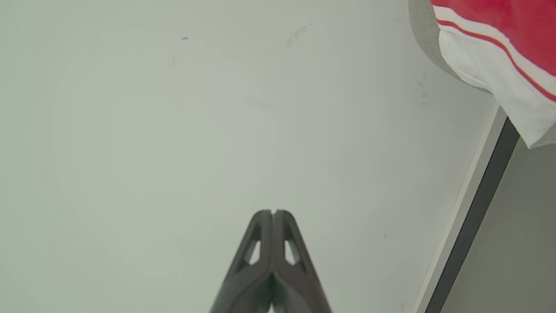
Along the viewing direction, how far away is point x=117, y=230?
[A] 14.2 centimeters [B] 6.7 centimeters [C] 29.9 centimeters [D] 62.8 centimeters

[D]

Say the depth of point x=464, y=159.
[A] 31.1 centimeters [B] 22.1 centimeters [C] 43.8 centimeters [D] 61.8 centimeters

[D]

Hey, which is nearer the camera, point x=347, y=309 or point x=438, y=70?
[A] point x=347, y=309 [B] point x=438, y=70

[B]

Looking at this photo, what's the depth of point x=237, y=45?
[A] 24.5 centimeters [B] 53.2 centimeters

[B]

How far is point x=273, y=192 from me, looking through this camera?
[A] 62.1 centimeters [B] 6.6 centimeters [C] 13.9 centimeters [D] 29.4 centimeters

[A]

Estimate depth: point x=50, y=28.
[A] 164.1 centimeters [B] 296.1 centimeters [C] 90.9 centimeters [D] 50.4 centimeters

[D]

